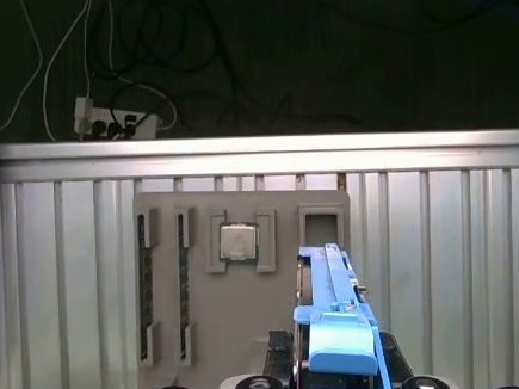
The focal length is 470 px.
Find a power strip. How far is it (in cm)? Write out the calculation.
Location: (93, 122)
Endpoints: (73, 115), (156, 135)
Size in pixels = sqrt((156 - 73)**2 + (135 - 115)**2) = 85 px
Physical size ~ 22.6 cm
Depth = focal length * physical size / size in pixels = 470 * 22.6 / 85 = 125.0 cm
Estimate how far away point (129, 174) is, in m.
0.460
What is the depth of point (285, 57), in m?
1.284
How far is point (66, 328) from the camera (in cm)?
46.5
